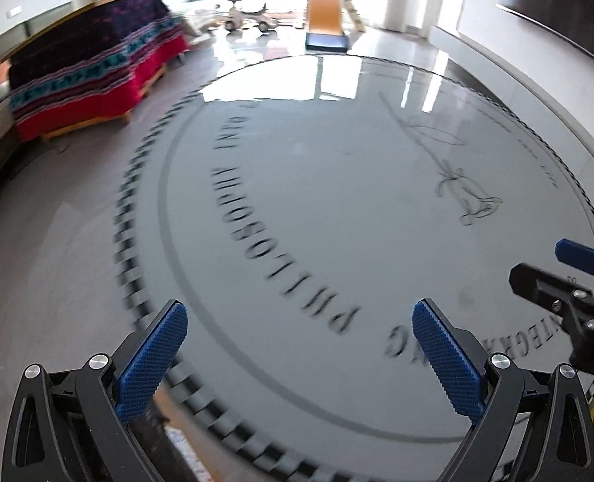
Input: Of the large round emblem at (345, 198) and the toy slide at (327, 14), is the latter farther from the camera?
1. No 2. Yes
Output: 2
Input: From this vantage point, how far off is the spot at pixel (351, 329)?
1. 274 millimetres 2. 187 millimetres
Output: 2
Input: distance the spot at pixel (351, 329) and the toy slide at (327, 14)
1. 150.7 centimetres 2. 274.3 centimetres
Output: 2
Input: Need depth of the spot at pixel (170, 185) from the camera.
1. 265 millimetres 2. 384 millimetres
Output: 1
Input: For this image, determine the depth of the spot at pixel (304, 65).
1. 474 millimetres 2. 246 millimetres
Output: 1
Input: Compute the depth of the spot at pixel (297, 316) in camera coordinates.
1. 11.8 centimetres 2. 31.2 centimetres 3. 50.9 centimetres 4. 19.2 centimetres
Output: 4
